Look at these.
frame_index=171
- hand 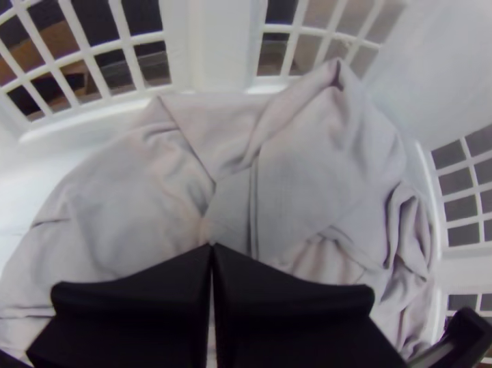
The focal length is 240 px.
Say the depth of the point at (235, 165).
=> About 0.126 m.
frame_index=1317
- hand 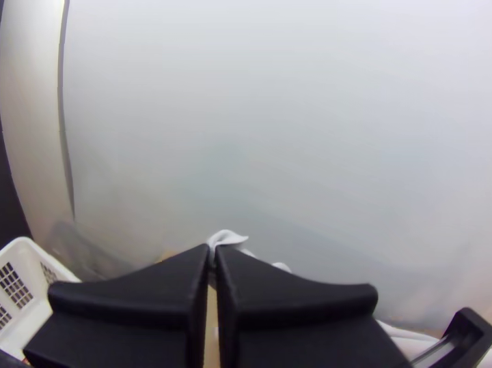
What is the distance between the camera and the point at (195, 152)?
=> About 0.480 m.
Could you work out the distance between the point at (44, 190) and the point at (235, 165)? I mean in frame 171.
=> About 0.127 m.
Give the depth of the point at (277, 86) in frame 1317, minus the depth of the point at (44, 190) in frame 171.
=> 0.277 m.
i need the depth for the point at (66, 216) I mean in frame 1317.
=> About 0.724 m.
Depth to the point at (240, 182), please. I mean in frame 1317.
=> About 0.487 m.
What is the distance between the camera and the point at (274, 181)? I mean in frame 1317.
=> About 0.470 m.
